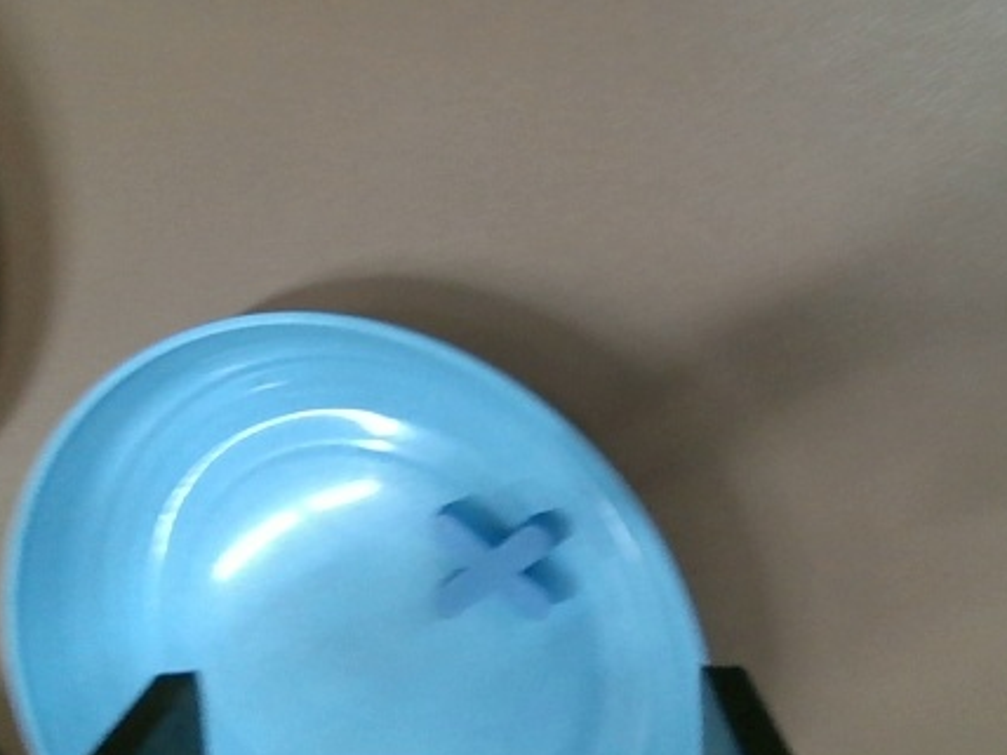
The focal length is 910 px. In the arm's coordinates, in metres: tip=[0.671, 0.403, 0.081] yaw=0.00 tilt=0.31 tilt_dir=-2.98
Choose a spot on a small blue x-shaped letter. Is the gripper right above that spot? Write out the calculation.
Small blue x-shaped letter: pixel (504, 556)
Going straight down, the gripper lands at: (551, 553)
Offset right in the image ≈ -0.012 m
Offset up in the image ≈ -0.003 m
Image right, in the arm's axes = (cos(yaw), sin(yaw)) = (cos(0.00), sin(0.00)) = (1.000, 0.000)
Image up, in the arm's axes = (-sin(yaw), cos(yaw)) = (0.000, 1.000)
Move = offset right × image right + offset up × image up = -0.012 × (1.000, 0.000) + (-0.003) × (0.000, 1.000) = (-0.012, -0.003) m
Goal = tip + move = (0.671, 0.403) + (-0.012, -0.003) = (0.659, 0.400) m
Distance to move = √((-0.012)² + (-0.003)²) = 0.012 m
Lined up (within 0.02 m)? 0.012 < 0.02, so yes
